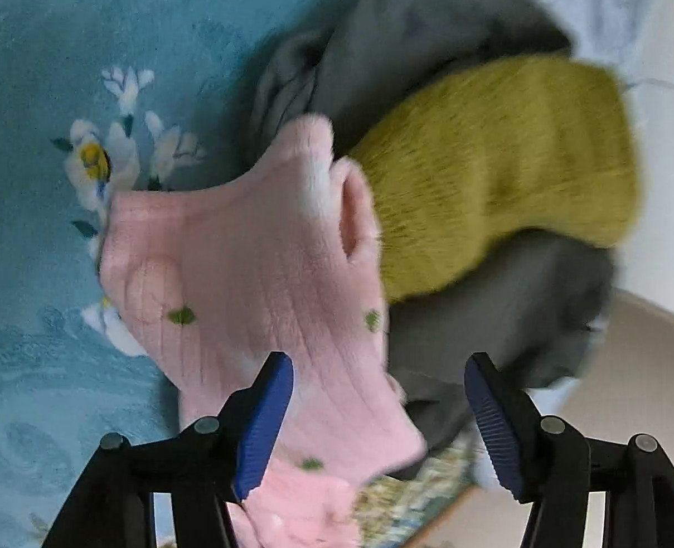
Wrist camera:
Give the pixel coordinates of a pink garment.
(266, 289)
